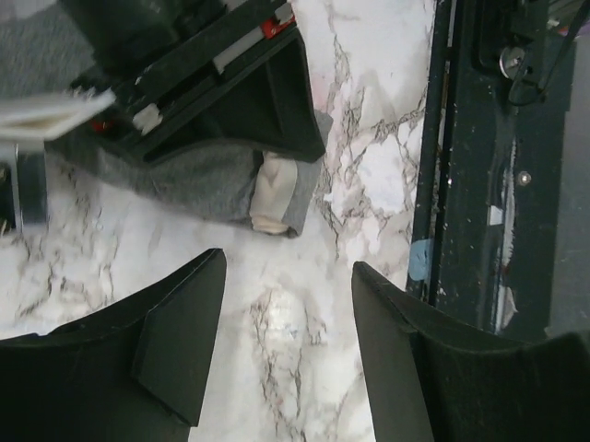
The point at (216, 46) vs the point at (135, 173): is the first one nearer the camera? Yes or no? yes
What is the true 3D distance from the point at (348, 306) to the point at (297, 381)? A string stretched from the point at (348, 306) to the point at (297, 381) would measure 6.3 cm.
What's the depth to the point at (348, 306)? In camera coordinates, the point at (348, 306) has a depth of 26.1 cm.
